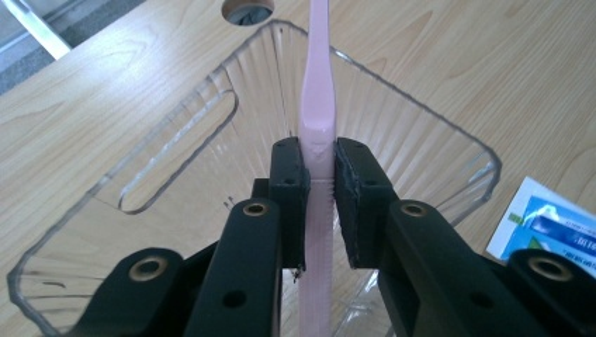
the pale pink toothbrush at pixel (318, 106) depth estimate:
4.0 inches.
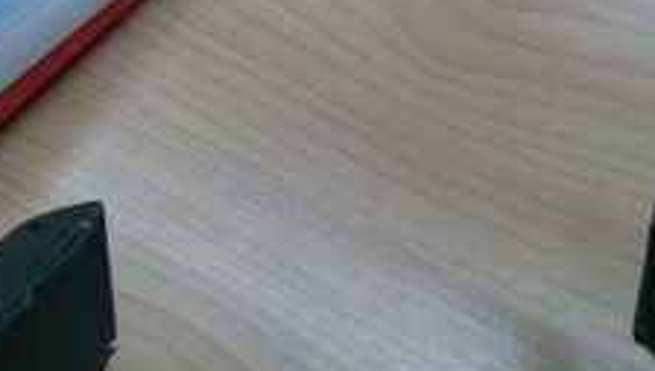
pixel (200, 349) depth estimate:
4.7 inches.
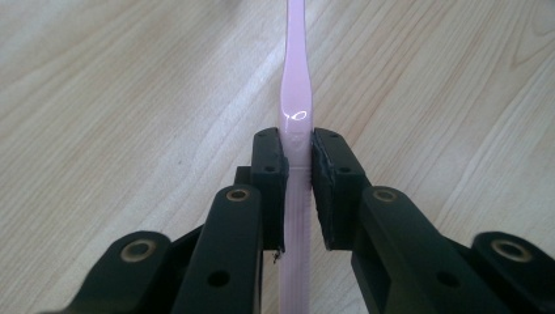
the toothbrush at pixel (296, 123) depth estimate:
4.0 inches.
